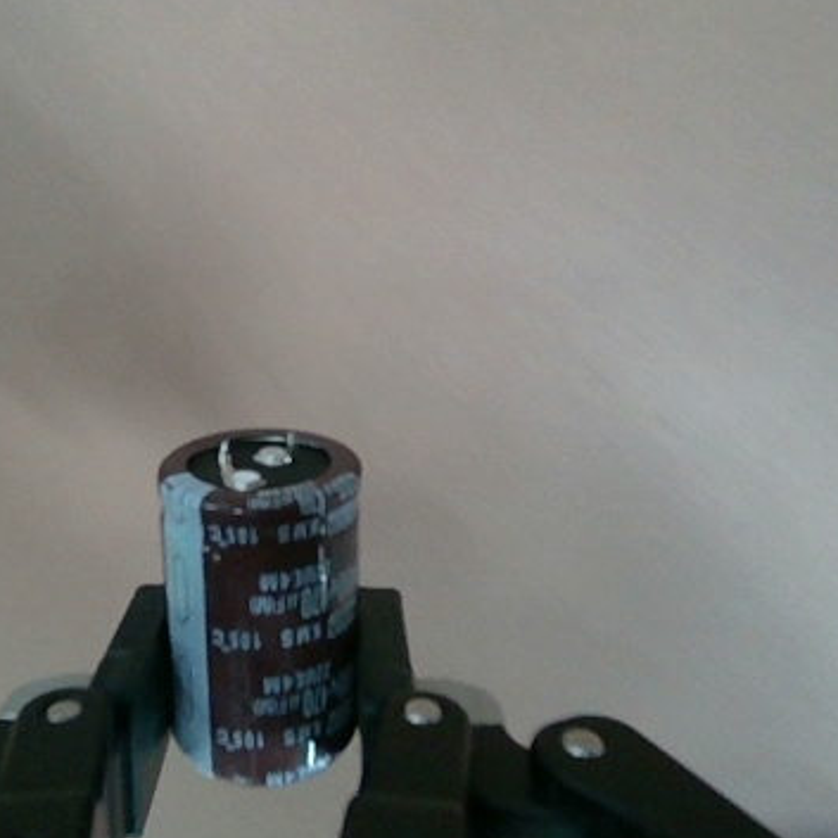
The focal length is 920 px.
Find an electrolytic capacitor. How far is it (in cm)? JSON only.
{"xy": [259, 504], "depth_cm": 12.4}
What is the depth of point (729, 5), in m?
0.201
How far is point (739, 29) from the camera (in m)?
0.202
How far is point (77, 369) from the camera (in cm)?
22.1
